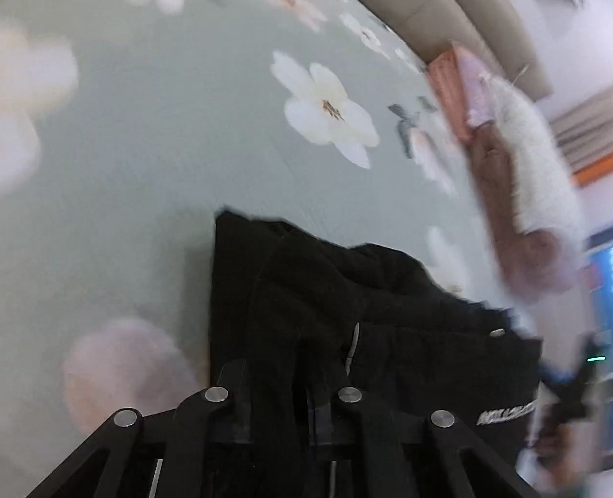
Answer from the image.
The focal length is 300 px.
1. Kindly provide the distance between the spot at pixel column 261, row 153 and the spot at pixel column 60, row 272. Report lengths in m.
0.175 meters
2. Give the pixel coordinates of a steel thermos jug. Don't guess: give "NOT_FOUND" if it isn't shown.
NOT_FOUND
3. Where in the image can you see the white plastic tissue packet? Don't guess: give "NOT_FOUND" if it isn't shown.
NOT_FOUND
